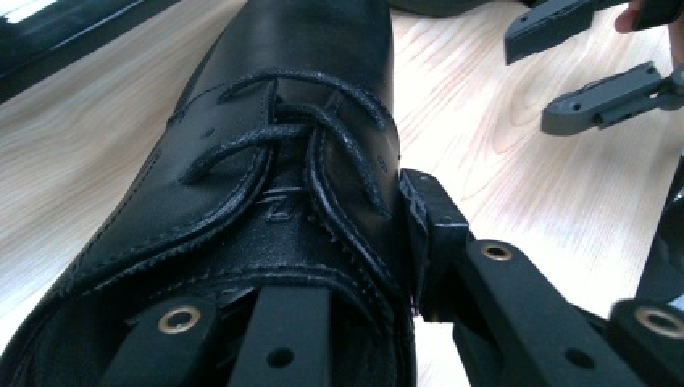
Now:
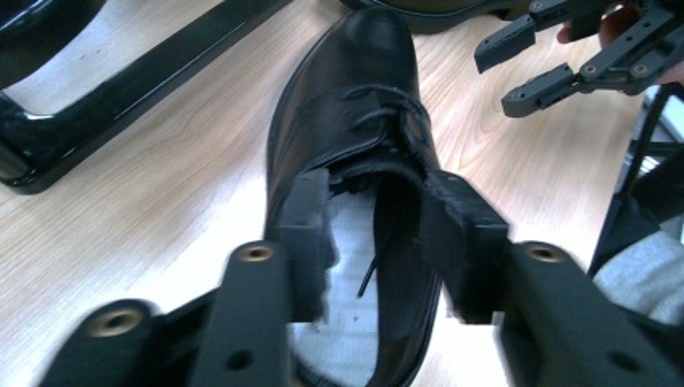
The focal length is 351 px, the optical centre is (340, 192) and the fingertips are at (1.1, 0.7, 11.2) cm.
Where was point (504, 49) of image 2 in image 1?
[546, 32]
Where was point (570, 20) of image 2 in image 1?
[638, 0]
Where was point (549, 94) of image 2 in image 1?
[615, 107]
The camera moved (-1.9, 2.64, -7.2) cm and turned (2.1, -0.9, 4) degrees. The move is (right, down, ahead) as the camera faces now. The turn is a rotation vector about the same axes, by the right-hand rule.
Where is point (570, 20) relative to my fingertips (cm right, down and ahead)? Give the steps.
Match in image 1: (638, 0)
Lens distortion: small
With the camera's turn undone = (638, 0) rotated by (-2.1, 0.9, -4) degrees = (628, -6)
Disparity in x = 628 − 570 = 58 px
Pixels from centre = 628 − 340 = 288 px
Depth = (focal length × move right − pixels from centre × move ahead) ÷ disparity = (351 × (-1.9) − 288 × (-7.2)) ÷ 58 = (-666.9 − (-2073.6)) ÷ 58 = 1406.7 ÷ 58 = 24.3 cm
Right of the camera ≈ 16.1 cm
Down from the camera ≈ -12.1 cm
From the fingertips = (right, down, depth) − fingertips = (16.1, -12.1, 24.3) − (1.1, 0.7, 11.2) = (15.0, -12.8, 13.1) cm
Between the fingers? no
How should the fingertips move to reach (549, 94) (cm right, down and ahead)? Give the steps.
Match in image 1: (615, 107)
Lens distortion: small
With the camera's turn undone = (615, 107) rotated by (-2.1, 0.9, -4) degrees = (615, 100)
Disparity in x = 615 − 549 = 66 px
Pixels from centre = 615 − 340 = 275 px
Depth = (focal length × move right − pixels from centre × move ahead) ÷ disparity = (351 × (-1.9) − 275 × (-7.2)) ÷ 66 = (-666.9 − (-1980)) ÷ 66 = 1313.1 ÷ 66 = 19.9 cm
Right of the camera = (x − centre x) × depth ÷ focal length = (549 − 340) × 19.9 ÷ 351 = 11.8 cm
Down from the camera = (y − centre y) × depth ÷ focal length = (94 − 192) × 19.9 ÷ 351 = -5.6 cm
From the fingertips = (right, down, depth) − fingertips = (11.8, -5.6, 19.9) − (1.1, 0.7, 11.2) = (10.7, -6.3, 8.7) cm
Between the fingers? no
